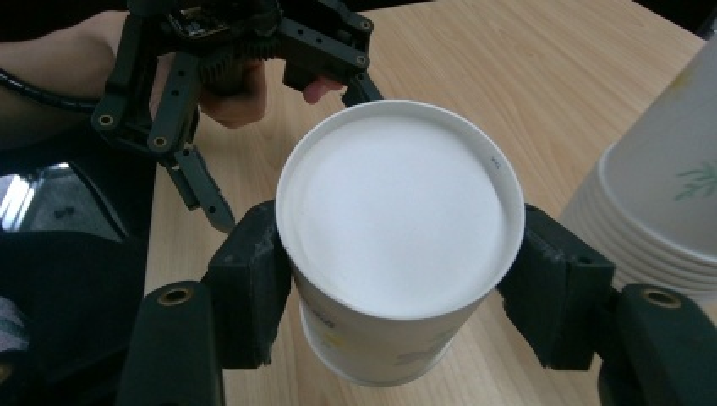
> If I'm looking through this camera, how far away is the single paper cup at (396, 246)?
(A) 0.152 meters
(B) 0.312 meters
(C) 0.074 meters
C
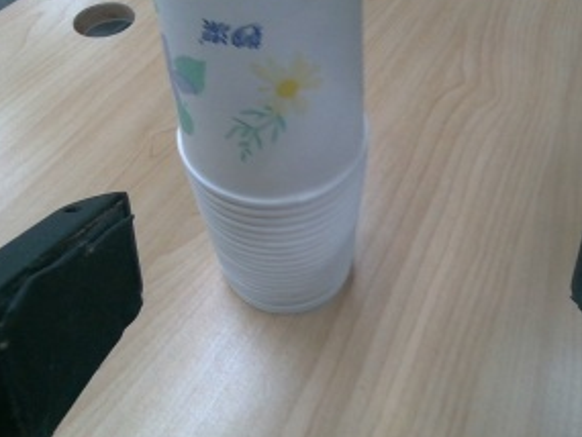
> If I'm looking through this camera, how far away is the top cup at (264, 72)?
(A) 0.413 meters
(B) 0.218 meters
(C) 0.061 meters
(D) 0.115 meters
D
